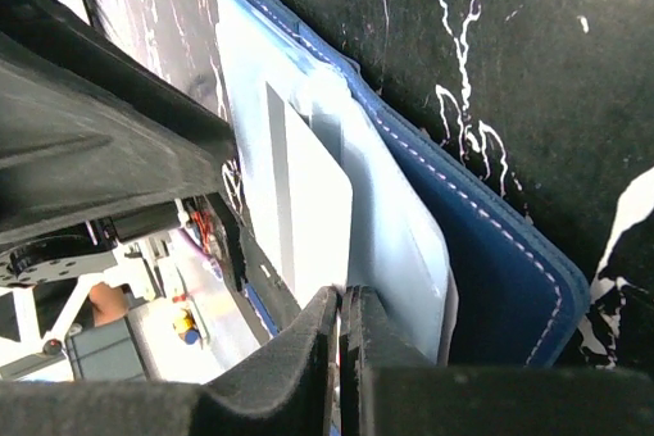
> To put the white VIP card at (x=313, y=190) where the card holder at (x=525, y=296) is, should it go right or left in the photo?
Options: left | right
right
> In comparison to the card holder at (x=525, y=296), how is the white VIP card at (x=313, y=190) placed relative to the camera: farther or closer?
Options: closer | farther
farther
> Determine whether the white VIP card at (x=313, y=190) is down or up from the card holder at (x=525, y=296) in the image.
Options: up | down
up
